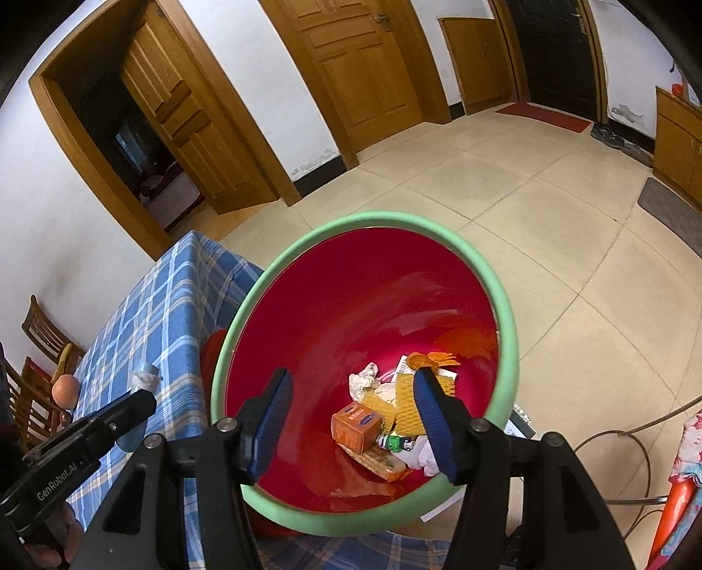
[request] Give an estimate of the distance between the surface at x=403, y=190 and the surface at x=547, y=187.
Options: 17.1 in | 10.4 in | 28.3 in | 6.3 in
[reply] 28.3 in
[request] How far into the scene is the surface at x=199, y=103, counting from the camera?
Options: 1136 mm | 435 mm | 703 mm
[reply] 1136 mm
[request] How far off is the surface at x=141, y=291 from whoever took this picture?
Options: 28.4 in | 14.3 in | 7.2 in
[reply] 14.3 in
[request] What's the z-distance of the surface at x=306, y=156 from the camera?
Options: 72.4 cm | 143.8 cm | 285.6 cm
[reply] 143.8 cm
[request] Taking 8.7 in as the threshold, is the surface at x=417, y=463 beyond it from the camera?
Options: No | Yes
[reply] Yes
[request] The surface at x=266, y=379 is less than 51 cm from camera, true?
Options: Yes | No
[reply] Yes
